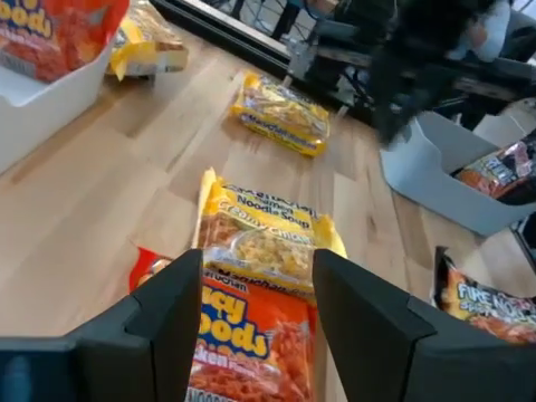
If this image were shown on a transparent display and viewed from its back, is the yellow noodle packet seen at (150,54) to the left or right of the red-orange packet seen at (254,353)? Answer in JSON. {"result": "right"}
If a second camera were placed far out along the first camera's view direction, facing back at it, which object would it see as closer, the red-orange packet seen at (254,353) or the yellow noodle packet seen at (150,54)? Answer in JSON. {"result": "the yellow noodle packet"}
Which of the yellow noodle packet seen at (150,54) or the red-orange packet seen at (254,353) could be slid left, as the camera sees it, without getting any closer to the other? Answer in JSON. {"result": "the yellow noodle packet"}
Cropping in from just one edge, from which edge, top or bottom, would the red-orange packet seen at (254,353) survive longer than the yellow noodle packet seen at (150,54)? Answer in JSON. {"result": "top"}
